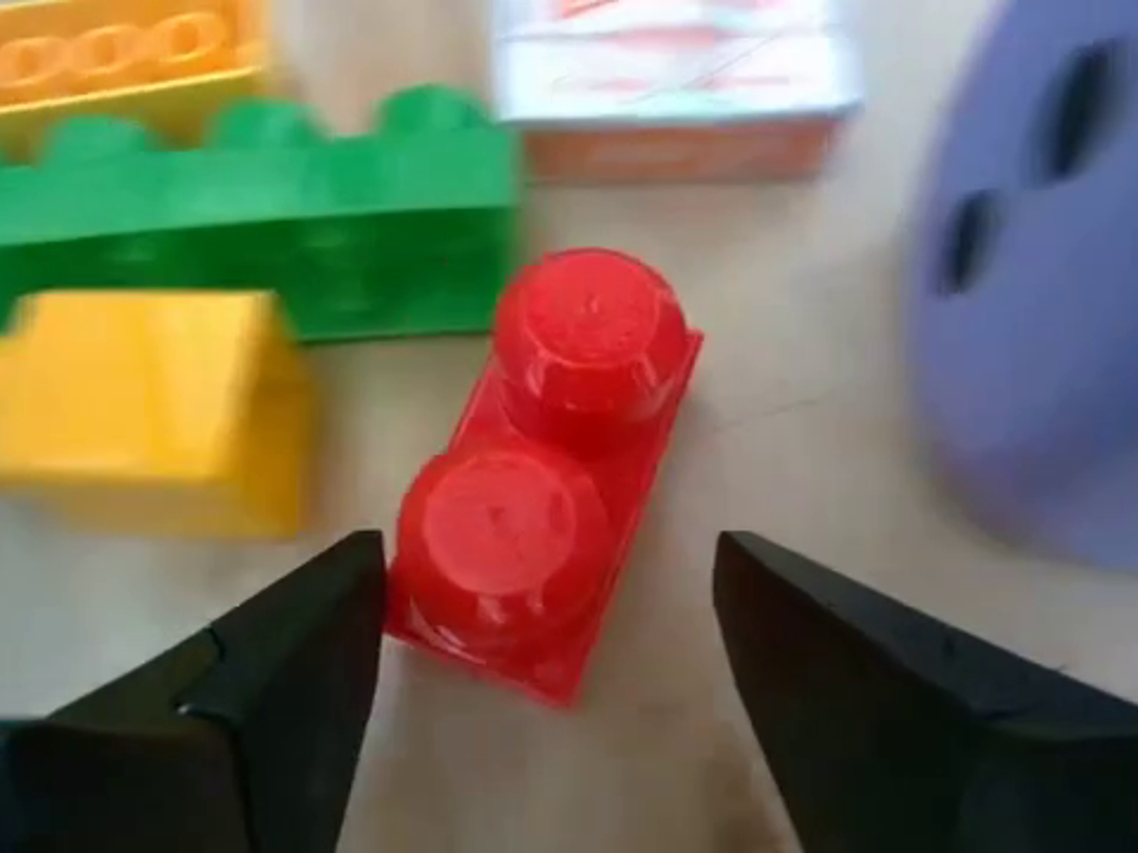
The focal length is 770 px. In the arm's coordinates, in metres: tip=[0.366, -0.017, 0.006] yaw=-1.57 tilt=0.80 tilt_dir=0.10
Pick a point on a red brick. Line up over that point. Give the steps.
Red brick: at (546, 472)
Going straight down, the gripper lands at: (561, 567)
Offset right in the image ≈ -0.001 m
Offset up in the image ≈ 0.007 m
Image right, in the arm's axes = (cos(yaw), sin(yaw)) = (cos(-1.57), sin(-1.57)) = (0.001, -1.000)
Image up, in the arm's axes = (-sin(yaw), cos(yaw)) = (1.000, 0.001)
Move = offset right × image right + offset up × image up = -0.001 × (0.001, -1.000) + 0.007 × (1.000, 0.001) = (0.007, 0.001) m
Goal = tip + move = (0.366, -0.017) + (0.007, 0.001) = (0.373, -0.016) m
Distance to move = √(0.007² + 0.001²) = 0.007 m
Already lined up (within 0.02 m)? 0.007 < 0.02, so yes
